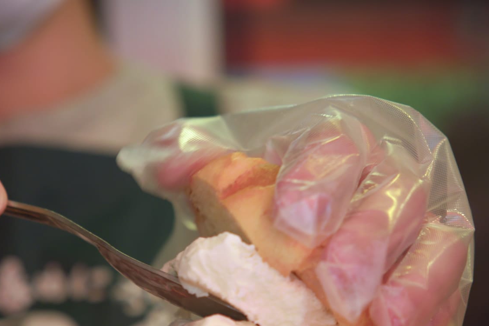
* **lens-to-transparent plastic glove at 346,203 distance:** 12.6 inches
